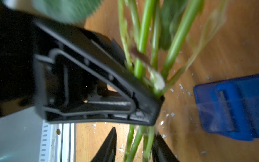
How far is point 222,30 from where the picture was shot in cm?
14.2

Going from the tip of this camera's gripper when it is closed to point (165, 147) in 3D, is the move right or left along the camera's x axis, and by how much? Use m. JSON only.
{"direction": "right", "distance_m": 0.026}

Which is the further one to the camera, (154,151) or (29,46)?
(154,151)

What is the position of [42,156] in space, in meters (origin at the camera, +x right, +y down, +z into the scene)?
(-0.243, 0.194, 0.249)

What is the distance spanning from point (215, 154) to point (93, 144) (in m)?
0.209

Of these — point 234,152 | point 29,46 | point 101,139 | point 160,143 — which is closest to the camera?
point 29,46

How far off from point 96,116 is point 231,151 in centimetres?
17.0

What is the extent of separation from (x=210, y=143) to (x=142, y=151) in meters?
0.099

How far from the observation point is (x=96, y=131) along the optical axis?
0.196m

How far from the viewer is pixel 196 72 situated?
0.473 feet

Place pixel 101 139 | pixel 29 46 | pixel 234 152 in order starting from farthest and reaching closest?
pixel 101 139
pixel 234 152
pixel 29 46

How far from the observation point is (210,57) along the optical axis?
0.141m

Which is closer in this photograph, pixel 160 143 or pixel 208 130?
pixel 160 143

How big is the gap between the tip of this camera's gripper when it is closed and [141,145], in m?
0.083

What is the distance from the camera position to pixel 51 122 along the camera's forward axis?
0.219ft

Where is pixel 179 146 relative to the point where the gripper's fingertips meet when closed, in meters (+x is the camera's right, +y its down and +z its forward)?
(0.072, 0.041, 0.040)

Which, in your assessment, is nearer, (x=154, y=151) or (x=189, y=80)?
(x=154, y=151)

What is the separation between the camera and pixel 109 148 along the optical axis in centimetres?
7.1

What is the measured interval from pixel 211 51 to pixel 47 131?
16.88 inches

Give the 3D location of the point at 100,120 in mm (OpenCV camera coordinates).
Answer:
(-21, 26, 62)

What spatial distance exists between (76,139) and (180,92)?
0.815 ft

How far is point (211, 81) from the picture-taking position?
135 mm

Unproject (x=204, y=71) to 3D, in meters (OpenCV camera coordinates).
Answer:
(0.115, -0.012, 0.140)

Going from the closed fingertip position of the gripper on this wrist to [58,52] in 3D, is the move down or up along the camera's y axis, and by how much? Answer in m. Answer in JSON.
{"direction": "up", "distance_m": 0.066}

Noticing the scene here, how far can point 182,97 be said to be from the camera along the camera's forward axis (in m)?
0.146

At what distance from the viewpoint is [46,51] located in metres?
0.054
